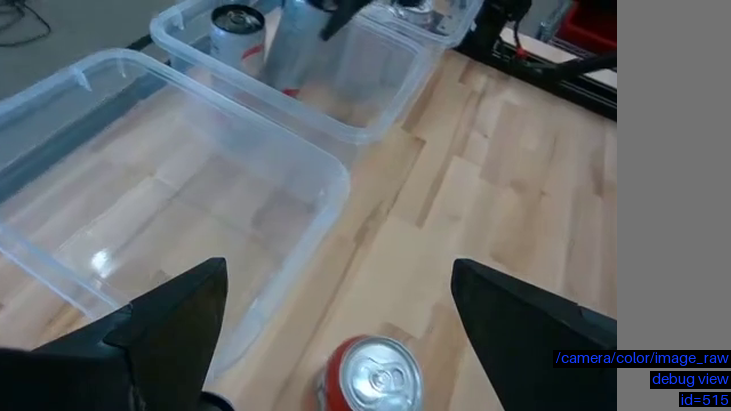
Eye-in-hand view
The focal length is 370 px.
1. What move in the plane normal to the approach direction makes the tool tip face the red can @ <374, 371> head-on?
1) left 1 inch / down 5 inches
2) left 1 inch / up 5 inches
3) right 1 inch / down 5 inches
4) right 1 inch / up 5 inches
3
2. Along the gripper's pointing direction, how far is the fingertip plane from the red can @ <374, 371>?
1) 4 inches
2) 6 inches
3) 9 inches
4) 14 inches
1
